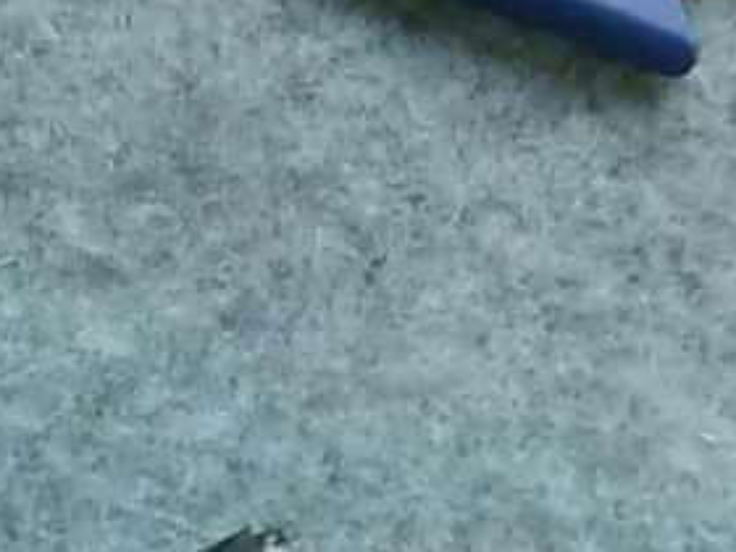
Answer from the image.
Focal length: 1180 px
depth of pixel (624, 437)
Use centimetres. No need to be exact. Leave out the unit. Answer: 14
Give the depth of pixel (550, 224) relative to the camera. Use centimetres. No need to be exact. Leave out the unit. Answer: 14
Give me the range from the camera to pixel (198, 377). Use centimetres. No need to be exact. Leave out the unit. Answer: 14
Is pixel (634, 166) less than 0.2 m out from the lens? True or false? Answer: true
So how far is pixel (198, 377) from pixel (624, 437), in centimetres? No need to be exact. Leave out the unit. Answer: 5
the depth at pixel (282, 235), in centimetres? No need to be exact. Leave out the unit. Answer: 14
